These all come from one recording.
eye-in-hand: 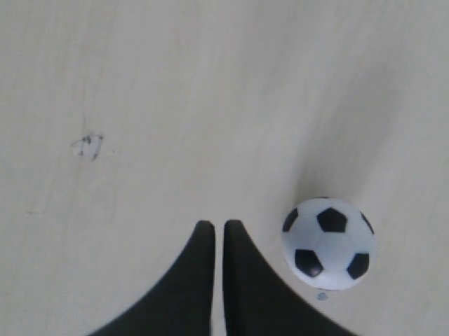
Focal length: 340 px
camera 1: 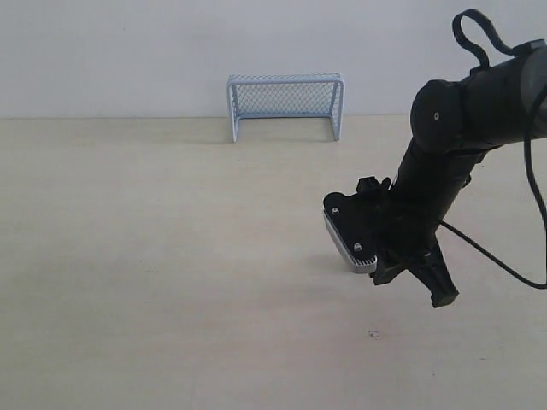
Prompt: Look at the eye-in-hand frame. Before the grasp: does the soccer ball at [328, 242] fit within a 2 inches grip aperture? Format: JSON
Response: {"result": true}

